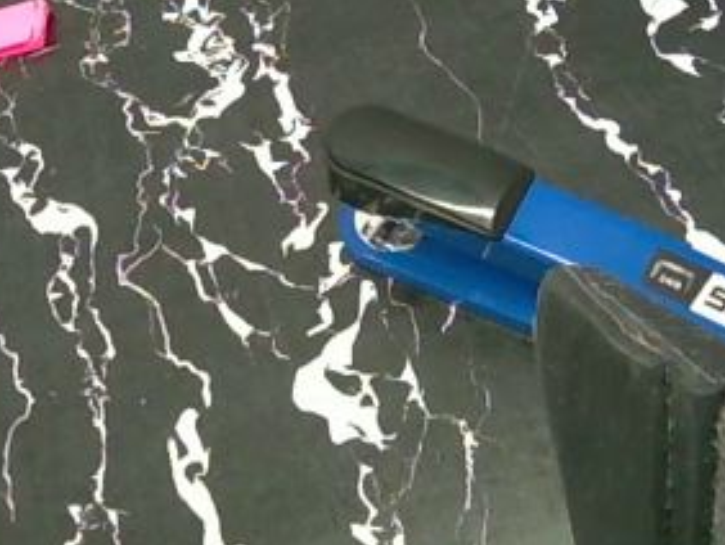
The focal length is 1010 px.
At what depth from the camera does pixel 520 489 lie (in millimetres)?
307

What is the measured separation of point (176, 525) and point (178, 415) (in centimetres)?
3.7

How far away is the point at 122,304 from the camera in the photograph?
369 millimetres

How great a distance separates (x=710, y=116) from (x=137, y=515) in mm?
233

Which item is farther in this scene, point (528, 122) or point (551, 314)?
point (528, 122)

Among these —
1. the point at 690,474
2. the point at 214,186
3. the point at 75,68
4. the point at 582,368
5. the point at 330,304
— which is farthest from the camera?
the point at 75,68

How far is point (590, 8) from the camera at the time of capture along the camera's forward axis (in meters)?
0.382

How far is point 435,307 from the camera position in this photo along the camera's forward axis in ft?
1.116

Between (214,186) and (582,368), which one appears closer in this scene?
(582,368)

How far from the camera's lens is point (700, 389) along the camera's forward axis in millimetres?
100

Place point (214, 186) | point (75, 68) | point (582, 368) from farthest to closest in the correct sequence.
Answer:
point (75, 68) > point (214, 186) > point (582, 368)

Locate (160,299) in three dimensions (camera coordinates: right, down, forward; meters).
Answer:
(-0.074, 0.009, 0.366)

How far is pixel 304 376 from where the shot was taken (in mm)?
340

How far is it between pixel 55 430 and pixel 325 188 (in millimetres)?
128

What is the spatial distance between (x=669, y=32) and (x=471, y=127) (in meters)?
0.080

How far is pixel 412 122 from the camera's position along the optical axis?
1.008 feet

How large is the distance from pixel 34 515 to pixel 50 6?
238mm

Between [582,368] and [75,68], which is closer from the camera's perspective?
[582,368]

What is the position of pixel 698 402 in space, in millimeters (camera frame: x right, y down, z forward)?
(32, 12, 100)

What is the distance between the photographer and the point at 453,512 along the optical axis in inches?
12.16

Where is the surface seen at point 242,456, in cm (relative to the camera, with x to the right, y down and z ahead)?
(-3.9, 5.9, 33.2)

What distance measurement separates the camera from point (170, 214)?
38.3 cm

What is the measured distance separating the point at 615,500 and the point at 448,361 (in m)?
0.209
